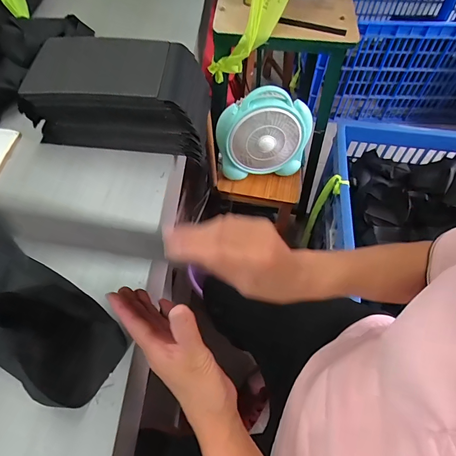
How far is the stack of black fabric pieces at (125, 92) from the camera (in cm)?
61.4
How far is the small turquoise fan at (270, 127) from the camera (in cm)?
89.5
